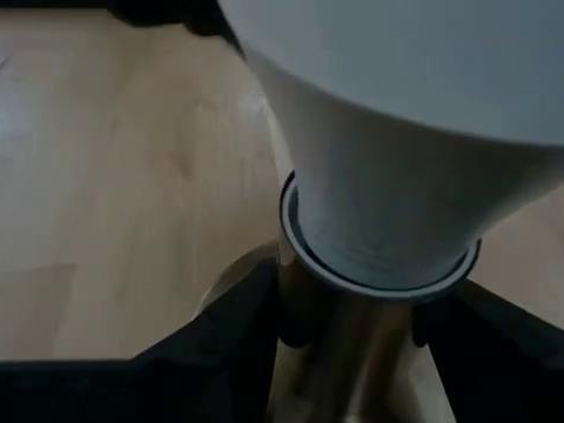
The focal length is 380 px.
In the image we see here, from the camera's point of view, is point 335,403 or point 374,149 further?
point 335,403

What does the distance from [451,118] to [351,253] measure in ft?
0.099

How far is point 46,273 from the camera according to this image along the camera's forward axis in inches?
5.64

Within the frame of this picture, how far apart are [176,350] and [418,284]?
0.043 meters

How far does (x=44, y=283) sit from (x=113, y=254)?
0.93 inches

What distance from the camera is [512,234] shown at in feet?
0.505

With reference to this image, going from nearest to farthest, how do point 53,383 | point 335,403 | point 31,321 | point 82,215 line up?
point 53,383 → point 335,403 → point 31,321 → point 82,215

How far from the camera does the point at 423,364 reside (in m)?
0.109

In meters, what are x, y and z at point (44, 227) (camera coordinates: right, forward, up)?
(-0.093, 0.158, -0.006)

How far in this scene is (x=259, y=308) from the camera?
77 millimetres

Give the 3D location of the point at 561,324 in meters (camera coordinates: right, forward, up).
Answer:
(0.099, 0.124, -0.040)

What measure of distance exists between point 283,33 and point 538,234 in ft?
0.522

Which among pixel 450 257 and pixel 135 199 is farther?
pixel 135 199

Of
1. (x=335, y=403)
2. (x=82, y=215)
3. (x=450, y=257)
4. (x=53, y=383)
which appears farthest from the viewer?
(x=82, y=215)

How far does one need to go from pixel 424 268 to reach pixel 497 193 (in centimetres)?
2.2

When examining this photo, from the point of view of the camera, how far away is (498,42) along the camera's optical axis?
4.2 cm

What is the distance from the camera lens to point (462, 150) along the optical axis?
0.039m

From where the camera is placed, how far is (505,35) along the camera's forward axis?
0.139 ft

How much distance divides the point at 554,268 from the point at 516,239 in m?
0.018

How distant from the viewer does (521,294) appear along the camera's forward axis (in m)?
0.134

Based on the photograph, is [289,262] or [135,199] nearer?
[289,262]

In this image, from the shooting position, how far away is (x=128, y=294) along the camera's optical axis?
13.7 cm

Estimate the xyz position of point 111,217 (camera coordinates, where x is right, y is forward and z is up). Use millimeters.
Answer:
(-69, 161, -3)
